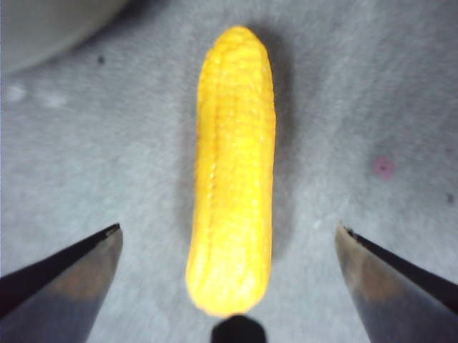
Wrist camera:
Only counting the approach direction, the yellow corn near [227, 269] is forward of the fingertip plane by 0.4 inches.
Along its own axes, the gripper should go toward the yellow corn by 0.2 inches left and 0.7 inches down.
